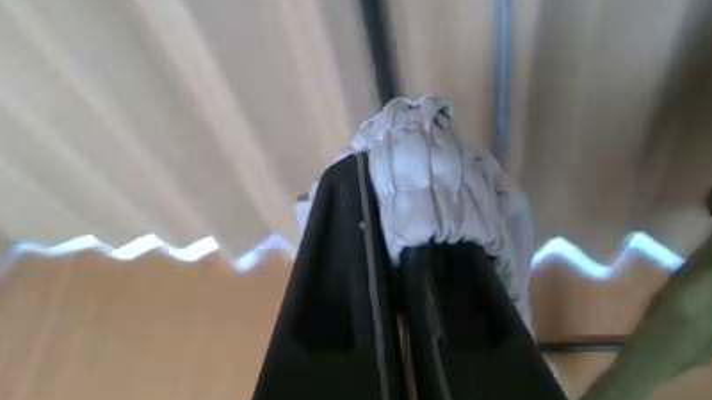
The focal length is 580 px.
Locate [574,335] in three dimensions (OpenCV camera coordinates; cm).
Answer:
(42.8, 26.6, 115.2)

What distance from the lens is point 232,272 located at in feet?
4.715

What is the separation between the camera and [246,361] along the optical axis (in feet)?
4.336

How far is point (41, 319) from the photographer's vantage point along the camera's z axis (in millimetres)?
1482

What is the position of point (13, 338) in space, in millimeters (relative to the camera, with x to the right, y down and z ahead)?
(-894, 363, 1471)

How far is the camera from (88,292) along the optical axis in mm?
1496

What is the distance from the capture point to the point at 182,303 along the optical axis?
56.18 inches

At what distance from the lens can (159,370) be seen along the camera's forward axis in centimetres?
135.6

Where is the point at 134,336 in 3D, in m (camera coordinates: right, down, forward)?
(-0.547, 0.338, 1.408)

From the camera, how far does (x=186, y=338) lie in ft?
4.520

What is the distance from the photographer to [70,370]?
4.592 feet

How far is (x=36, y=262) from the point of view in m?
1.572
